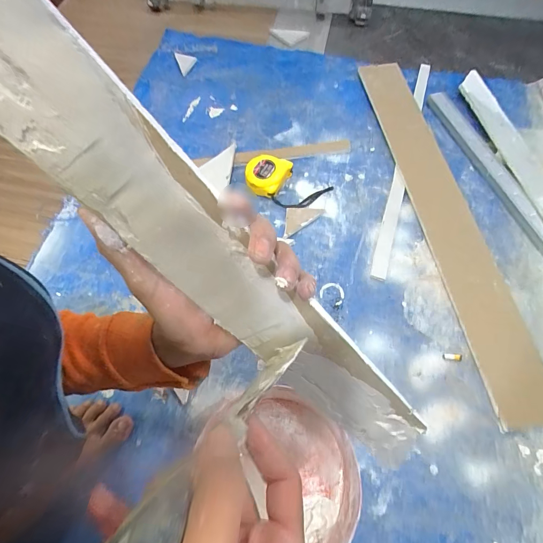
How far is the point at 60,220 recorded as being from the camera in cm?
65.3

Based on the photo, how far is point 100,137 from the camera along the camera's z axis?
18.4 centimetres

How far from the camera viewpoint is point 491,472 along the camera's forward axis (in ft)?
1.473

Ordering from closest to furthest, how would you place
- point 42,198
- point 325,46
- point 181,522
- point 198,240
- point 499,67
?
1. point 181,522
2. point 198,240
3. point 42,198
4. point 499,67
5. point 325,46

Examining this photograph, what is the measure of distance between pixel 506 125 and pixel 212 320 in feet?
2.625

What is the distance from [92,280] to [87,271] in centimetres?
2.4

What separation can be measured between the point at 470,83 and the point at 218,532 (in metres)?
0.988

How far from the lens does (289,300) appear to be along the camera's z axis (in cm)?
24.7

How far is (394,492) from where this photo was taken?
17.40 inches

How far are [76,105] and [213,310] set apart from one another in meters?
0.153

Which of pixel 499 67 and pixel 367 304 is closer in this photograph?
pixel 367 304

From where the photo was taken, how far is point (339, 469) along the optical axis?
0.457 m

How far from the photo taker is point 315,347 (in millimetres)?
274

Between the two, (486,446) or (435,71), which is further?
(435,71)

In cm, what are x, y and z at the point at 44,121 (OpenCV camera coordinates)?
(-12.2, -8.1, 17.9)

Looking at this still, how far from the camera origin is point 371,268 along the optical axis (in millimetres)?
582

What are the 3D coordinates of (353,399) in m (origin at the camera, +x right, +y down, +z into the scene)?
(0.077, 0.120, 0.312)

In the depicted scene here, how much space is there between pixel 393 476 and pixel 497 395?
0.204 m

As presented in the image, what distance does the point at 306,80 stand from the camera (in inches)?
31.06

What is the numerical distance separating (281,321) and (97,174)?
0.159 meters

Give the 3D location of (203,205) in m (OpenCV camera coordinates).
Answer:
(-0.042, -0.040, 0.204)

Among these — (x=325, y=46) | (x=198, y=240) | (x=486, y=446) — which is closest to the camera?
(x=198, y=240)

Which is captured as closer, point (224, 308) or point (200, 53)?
point (224, 308)
